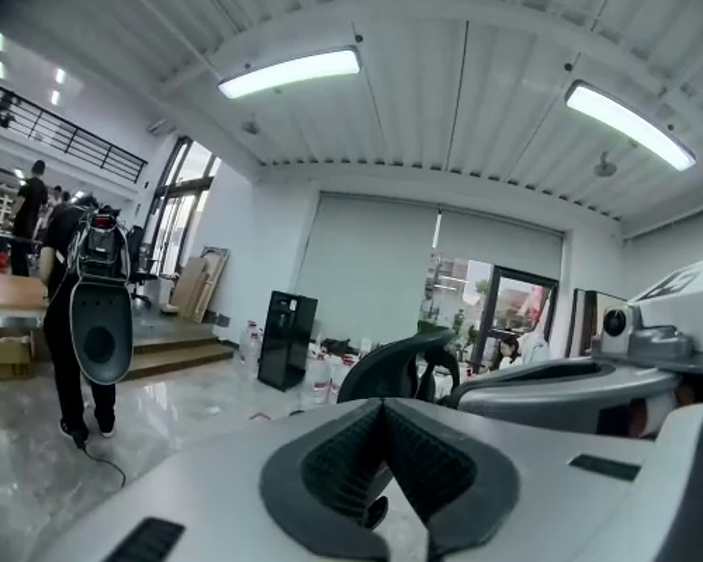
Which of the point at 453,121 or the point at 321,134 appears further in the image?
the point at 321,134

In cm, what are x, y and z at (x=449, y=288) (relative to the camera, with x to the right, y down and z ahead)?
(126.5, 9.1, 257.3)

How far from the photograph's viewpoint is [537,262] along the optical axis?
2.224m

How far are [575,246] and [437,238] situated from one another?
6.230 feet

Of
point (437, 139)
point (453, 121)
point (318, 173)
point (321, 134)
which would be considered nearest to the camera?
point (453, 121)

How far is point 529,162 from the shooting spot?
1671 millimetres

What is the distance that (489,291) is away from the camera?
240.0cm

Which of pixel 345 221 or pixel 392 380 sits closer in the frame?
pixel 392 380

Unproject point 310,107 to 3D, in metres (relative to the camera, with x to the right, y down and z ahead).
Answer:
(-0.473, -1.810, 1.904)

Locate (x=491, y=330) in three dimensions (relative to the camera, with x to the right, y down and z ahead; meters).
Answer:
(1.817, 0.642, 2.364)

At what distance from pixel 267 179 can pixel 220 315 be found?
235.6 cm

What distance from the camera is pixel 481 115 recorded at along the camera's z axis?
1420mm

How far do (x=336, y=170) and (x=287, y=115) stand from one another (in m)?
0.979

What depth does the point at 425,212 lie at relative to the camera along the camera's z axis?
2740 mm

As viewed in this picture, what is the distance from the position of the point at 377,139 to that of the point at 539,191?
214.3cm

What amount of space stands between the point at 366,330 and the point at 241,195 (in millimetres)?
3095

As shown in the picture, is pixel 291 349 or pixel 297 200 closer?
pixel 291 349

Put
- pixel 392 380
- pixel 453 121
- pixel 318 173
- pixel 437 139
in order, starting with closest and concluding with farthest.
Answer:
pixel 392 380 → pixel 453 121 → pixel 437 139 → pixel 318 173

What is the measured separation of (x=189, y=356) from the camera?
86.77 inches

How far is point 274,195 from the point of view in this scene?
127.24 inches

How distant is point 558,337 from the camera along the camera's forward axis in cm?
188.4

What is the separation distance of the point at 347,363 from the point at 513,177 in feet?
9.761

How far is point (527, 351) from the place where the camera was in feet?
5.142
